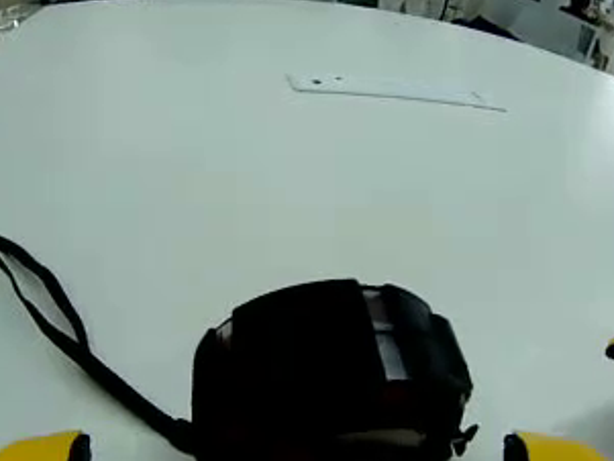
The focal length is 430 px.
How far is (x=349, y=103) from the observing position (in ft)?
1.439

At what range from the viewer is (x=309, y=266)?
24.0 centimetres

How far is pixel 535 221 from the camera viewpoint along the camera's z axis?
318 mm

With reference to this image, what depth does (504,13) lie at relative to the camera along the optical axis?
155.6cm

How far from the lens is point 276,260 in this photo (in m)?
0.241

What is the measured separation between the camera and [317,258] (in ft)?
0.811

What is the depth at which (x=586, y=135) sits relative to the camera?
53.5 centimetres

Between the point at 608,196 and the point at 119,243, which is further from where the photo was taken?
the point at 608,196

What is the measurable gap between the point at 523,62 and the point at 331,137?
29.45 inches

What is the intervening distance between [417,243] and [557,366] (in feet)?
0.387

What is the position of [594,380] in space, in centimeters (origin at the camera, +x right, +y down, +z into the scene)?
(16.8, 8.6, 19.9)

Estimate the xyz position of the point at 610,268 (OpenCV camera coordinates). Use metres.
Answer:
(0.248, 0.029, 0.287)

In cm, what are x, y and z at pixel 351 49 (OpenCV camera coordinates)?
(6.6, -27.4, 60.9)

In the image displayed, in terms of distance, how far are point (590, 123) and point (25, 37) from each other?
0.952 metres

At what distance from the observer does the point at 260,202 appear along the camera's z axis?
279 millimetres

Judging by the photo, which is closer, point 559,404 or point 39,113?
point 559,404

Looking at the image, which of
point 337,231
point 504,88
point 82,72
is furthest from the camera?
point 504,88

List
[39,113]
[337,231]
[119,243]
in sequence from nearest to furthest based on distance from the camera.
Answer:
[119,243]
[337,231]
[39,113]

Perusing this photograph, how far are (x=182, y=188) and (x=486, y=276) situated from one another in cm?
20.7

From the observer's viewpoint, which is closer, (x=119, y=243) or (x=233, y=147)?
(x=119, y=243)

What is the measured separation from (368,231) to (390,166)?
9.4cm

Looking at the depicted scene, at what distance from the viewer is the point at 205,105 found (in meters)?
0.385

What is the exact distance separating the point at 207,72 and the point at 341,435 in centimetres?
43.8
